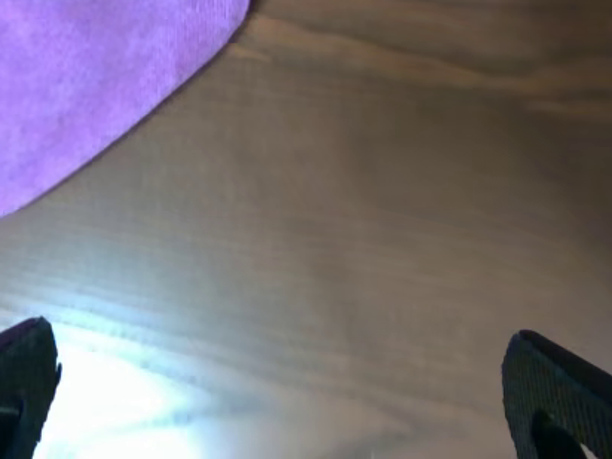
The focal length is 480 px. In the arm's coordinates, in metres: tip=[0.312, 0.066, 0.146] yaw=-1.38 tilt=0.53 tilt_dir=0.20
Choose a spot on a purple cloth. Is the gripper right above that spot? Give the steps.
Purple cloth: pixel (6, 36)
Going straight down, the gripper lands at: (280, 286)
Gap right in the image ≈ -0.149 m
Gap up in the image ≈ 0.133 m
Image right, in the arm's axes = (cos(yaw), sin(yaw)) = (cos(-1.38), sin(-1.38)) = (0.190, -0.982)
Image up, in the arm's axes = (-sin(yaw), cos(yaw)) = (0.982, 0.190)
Move = gap right × image right + gap up × image up = -0.149 × (0.190, -0.982) + 0.133 × (0.982, 0.190) = (0.102, 0.172) m
Goal = tip + move = (0.312, 0.066) + (0.102, 0.172) = (0.414, 0.238) m
Length of the move = √(0.102² + 0.172²) = 0.200 m
Lined up (within 0.02 m)? 0.200 ≥ 0.02, so no
